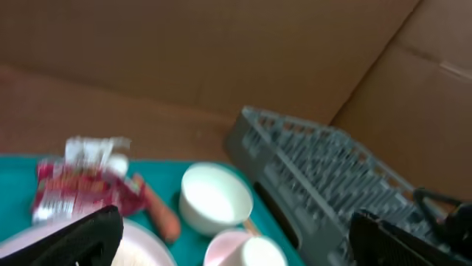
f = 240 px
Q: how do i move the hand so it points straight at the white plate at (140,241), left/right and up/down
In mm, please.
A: left 116 mm and down 170 mm
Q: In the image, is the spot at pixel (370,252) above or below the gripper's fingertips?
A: below
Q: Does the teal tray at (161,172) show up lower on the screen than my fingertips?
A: no
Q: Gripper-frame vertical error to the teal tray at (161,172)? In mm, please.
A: down 175 mm
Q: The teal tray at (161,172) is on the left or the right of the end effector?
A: left
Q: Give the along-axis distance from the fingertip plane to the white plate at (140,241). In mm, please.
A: about 129 mm
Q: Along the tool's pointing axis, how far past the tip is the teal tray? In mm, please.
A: about 277 mm
